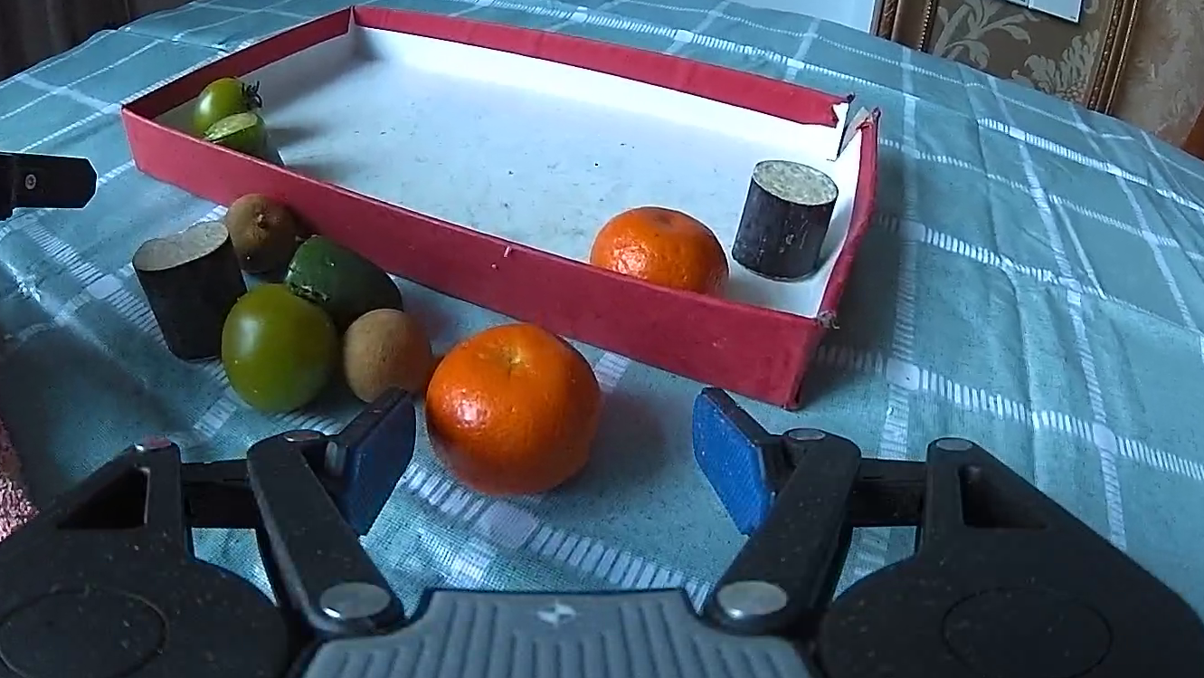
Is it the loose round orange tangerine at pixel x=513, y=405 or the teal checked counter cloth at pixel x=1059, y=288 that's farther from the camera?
The teal checked counter cloth
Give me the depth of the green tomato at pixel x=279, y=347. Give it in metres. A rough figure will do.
0.17 metres
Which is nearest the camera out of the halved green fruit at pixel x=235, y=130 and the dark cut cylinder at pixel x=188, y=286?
The dark cut cylinder
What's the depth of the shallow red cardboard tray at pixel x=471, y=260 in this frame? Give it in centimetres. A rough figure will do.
21 centimetres
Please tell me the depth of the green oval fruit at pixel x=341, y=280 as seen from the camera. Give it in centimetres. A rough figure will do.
19 centimetres
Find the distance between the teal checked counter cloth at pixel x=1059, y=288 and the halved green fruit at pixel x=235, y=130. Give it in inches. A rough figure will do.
14 inches
